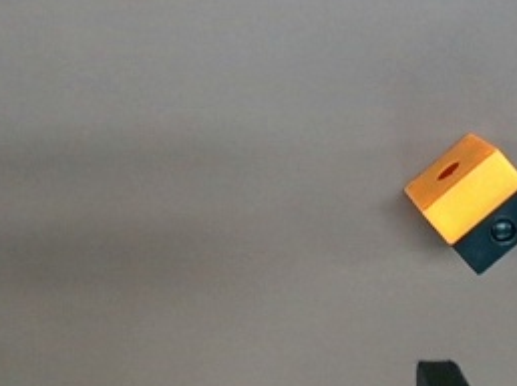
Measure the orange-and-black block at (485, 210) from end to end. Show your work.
True size ≈ 8.6 cm
Endpoints: (441, 158), (514, 244)
Apparent size = √((514 - 441)² + (244 - 158)²) = 113 px
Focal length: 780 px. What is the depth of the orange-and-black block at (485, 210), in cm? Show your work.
Distance = focal length · true size / apparent size = 780 · 8.6 / 113 = 59.4 cm
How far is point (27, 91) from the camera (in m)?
0.64
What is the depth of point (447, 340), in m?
0.66
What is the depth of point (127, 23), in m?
0.63
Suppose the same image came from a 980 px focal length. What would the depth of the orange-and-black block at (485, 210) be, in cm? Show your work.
Distance = focal length · true size / apparent size = 980 · 8.6 / 113 = 74.6 cm
